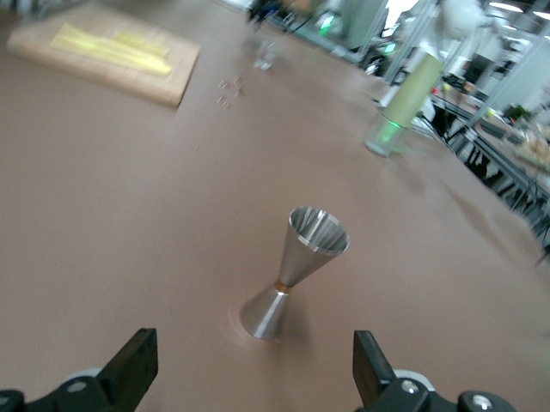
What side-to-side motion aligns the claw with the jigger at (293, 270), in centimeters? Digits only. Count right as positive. 2.2
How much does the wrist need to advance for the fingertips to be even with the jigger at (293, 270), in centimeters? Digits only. 8.8
